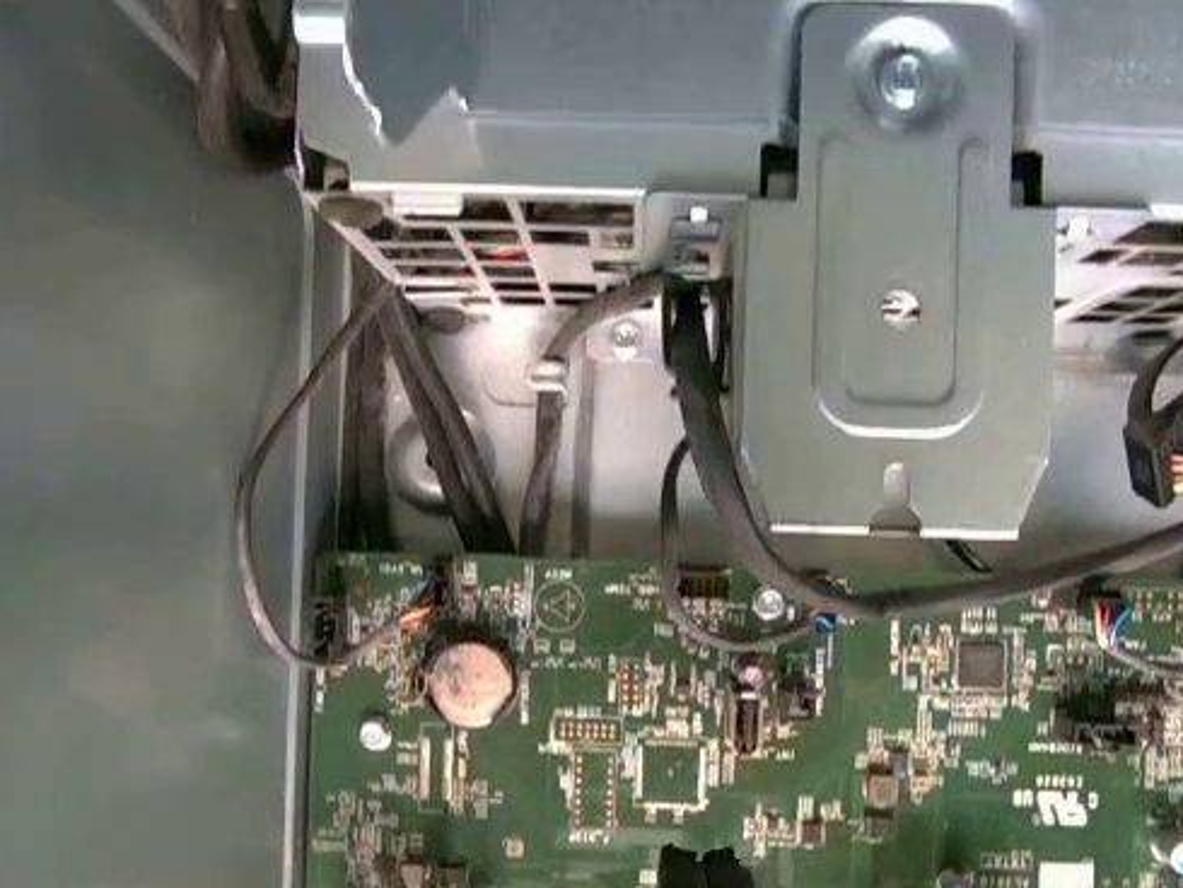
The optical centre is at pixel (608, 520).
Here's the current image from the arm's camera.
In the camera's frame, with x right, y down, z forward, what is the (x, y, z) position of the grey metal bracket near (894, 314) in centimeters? (4.5, -3.2, 15.0)
